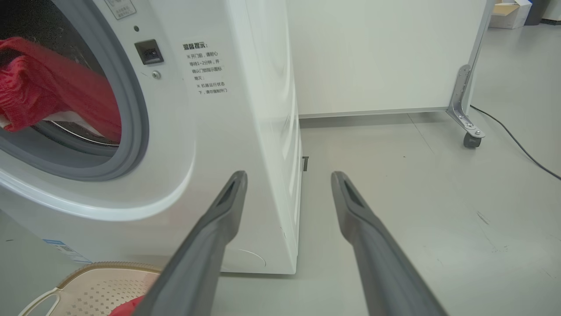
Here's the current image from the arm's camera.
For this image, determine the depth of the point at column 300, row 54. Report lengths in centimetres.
71.4

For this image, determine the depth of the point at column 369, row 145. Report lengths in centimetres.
76.7

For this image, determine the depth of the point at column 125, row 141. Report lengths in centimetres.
26.3

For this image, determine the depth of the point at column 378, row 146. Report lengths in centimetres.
75.5

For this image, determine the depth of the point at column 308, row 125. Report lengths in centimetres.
93.6

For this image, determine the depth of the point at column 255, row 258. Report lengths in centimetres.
39.0

